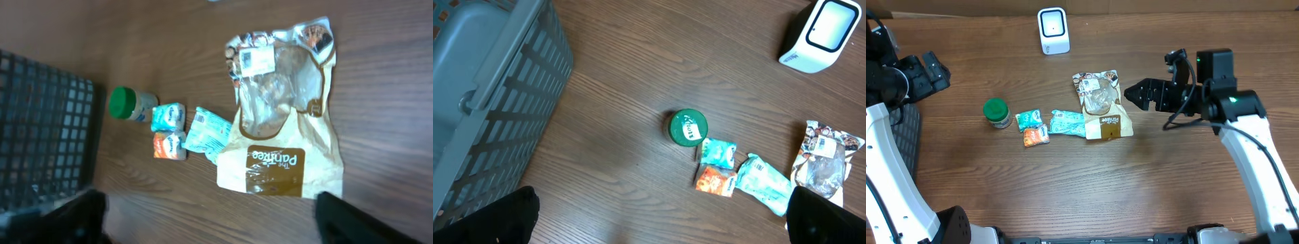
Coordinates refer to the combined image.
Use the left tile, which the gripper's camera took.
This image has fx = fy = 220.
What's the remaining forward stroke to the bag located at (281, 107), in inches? The bag located at (281, 107): 7.7in.
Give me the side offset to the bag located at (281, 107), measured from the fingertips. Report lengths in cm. It's 8.5cm right.
